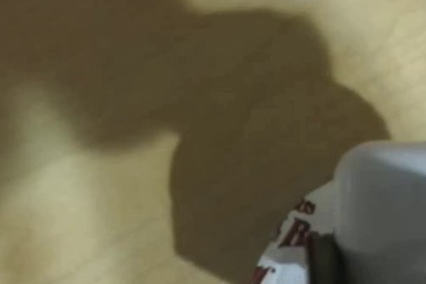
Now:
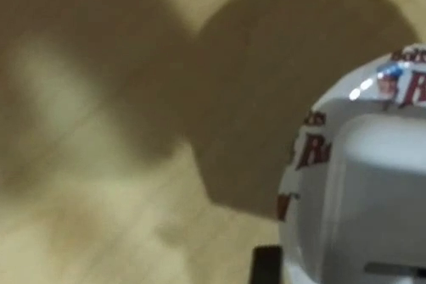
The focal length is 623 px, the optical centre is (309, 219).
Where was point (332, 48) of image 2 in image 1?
[319, 142]
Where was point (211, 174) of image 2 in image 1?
[183, 228]
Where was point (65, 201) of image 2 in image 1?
[35, 221]
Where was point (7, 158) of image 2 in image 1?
out of view
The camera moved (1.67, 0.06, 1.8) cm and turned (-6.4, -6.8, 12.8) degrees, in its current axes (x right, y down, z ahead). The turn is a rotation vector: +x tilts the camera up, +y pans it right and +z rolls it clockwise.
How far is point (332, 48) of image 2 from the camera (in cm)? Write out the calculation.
In image 1: (319, 142)
Lens distortion: small
Corrected for the turn = (319, 142) rotated by (6.4, 6.8, -12.8) degrees = (368, 61)
Parallax in x = 368 - 332 = 36 px
Pixels from centre = 368 - 309 = 59 px
Depth = (focal length × move right - pixels from centre × move ahead) / parallax = (623 × 1.67 - 59 × 1.8) / 36 = (1040.41 - 106.2) / 36 = 934.21 / 36 = 26.0 cm
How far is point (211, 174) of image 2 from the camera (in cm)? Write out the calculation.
In image 1: (183, 228)
Lens distortion: small
Corrected for the turn = (183, 228) rotated by (6.4, 6.8, -12.8) degrees = (255, 178)
Parallax in x = 255 - 211 = 44 px
Pixels from centre = 255 - 309 = -54 px
Depth = (focal length × move right - pixels from centre × move ahead) / parallax = (623 × 1.67 - (-54) × 1.8) / 44 = (1040.41 - (-97.2)) / 44 = 1137.61 / 44 = 25.9 cm
